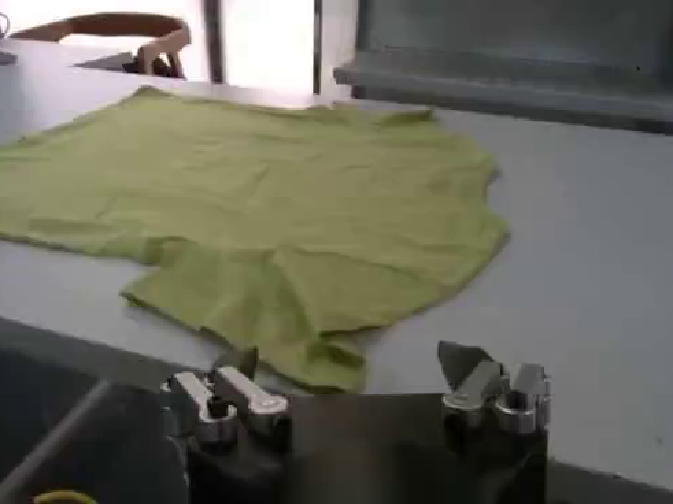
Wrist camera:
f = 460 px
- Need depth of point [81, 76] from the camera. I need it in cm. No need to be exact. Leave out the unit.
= 80
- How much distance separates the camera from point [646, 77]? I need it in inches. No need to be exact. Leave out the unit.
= 51
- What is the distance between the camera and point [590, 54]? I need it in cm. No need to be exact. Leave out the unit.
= 137
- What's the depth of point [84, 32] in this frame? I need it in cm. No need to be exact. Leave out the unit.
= 189
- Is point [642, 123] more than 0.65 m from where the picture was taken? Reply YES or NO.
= YES
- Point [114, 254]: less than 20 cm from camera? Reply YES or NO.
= NO
